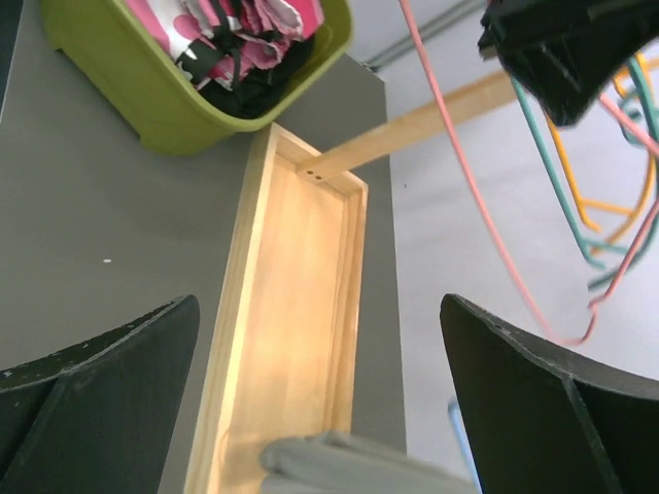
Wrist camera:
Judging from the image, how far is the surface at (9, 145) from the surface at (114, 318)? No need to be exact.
214 mm
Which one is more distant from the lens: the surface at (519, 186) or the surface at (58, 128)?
the surface at (519, 186)
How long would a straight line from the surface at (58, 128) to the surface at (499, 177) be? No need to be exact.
704 mm
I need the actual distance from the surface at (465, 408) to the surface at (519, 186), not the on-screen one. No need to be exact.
701 mm
